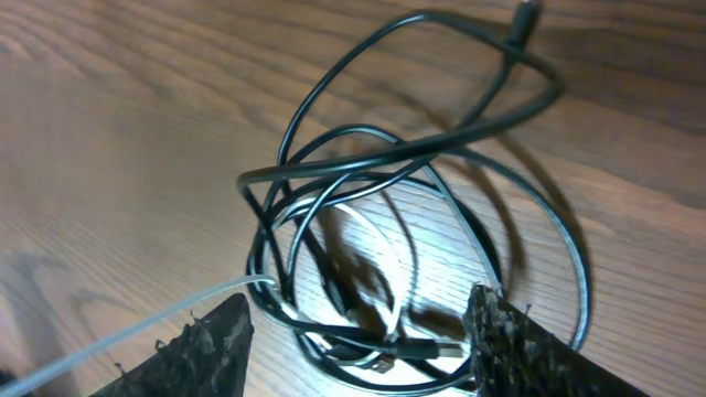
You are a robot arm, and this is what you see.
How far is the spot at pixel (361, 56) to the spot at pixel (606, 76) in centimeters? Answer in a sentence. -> My estimate is 11.1 cm.
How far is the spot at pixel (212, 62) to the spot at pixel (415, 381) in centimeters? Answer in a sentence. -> My estimate is 23.1 cm.
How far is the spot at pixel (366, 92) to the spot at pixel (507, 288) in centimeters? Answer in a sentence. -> My estimate is 12.2 cm.
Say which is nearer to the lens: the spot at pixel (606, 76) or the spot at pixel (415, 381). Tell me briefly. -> Looks like the spot at pixel (606, 76).
